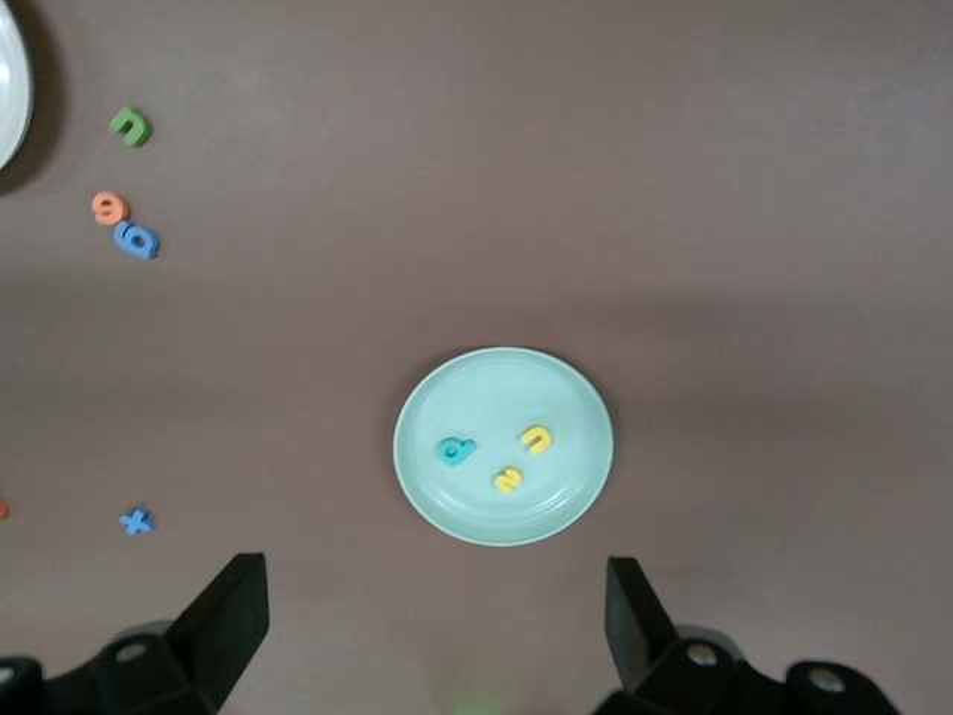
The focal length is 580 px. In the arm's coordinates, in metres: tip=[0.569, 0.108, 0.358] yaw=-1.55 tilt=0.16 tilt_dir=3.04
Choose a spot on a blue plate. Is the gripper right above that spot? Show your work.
Blue plate: pixel (504, 432)
Spot straight below the gripper: (471, 316)
Offset right in the picture: about 0.029 m
Offset up in the picture: about -0.110 m
Picture right, in the arm's axes = (cos(yaw), sin(yaw)) = (cos(-1.55), sin(-1.55)) = (0.021, -1.000)
Picture up, in the arm's axes = (-sin(yaw), cos(yaw)) = (1.000, 0.021)
Move = offset right * picture right + offset up * picture up = 0.029 * (0.021, -1.000) + (-0.110) * (1.000, 0.021) = (-0.109, -0.031) m
Target = tip + move = (0.569, 0.108) + (-0.109, -0.031) = (0.460, 0.077) m
Distance to move = sqrt((-0.109)^2 + (-0.031)^2) = 0.113 m
Lined up (within 0.02 m)? 0.113 >= 0.02, so no
